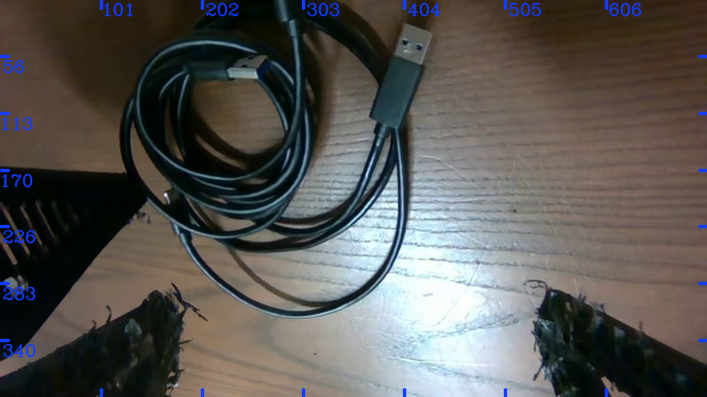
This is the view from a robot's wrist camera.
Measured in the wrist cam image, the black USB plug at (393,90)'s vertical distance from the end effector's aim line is five centimetres up.
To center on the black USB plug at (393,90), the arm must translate right.
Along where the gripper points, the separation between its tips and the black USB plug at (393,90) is eight centimetres.
